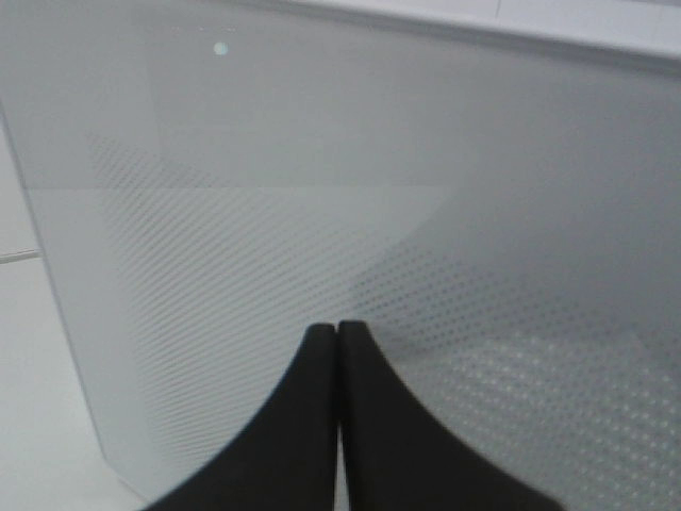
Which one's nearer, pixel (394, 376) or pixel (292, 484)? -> Pixel (292, 484).
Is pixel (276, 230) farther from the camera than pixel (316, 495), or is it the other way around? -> Pixel (276, 230).
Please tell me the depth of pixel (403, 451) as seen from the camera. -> 7.0 cm.
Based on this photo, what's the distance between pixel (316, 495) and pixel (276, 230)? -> 9.1 cm.
